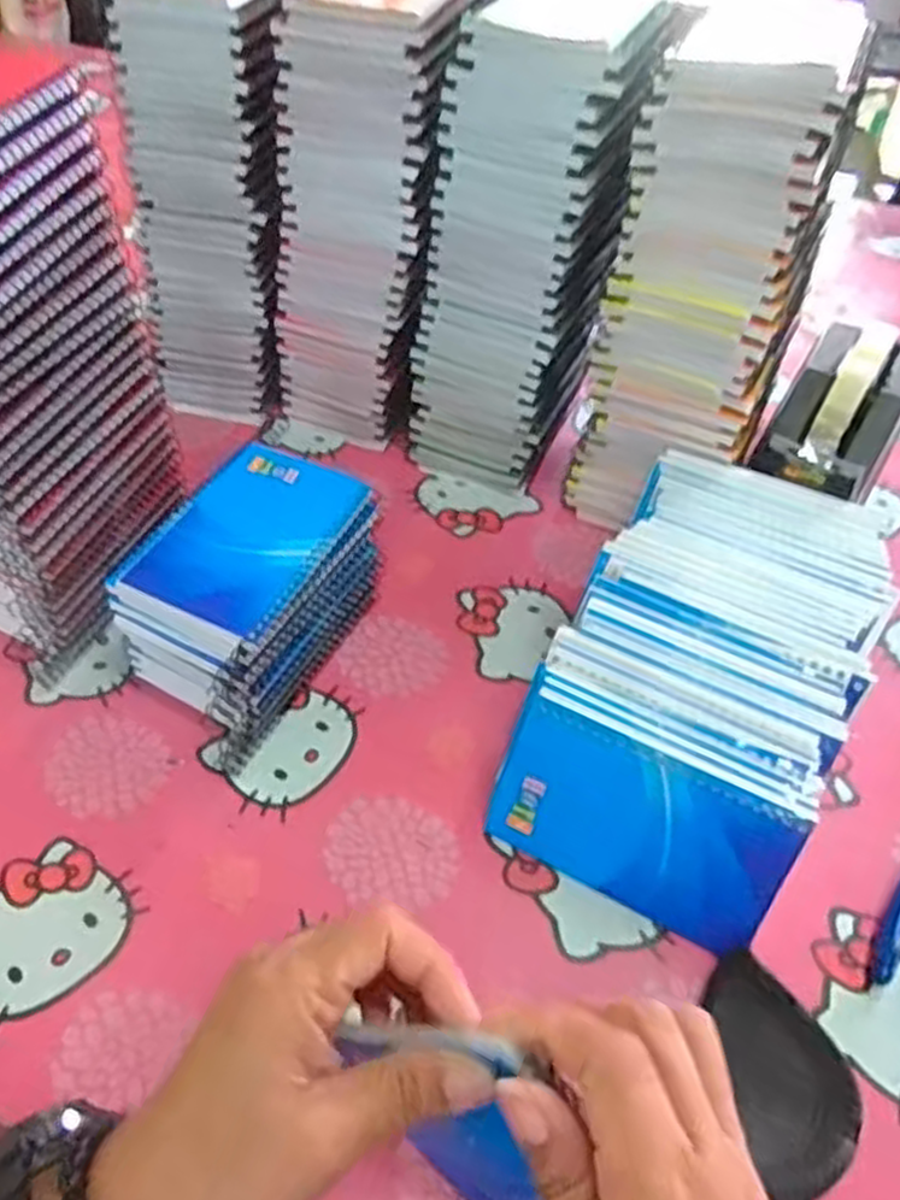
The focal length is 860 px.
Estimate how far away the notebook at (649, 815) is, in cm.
41.5
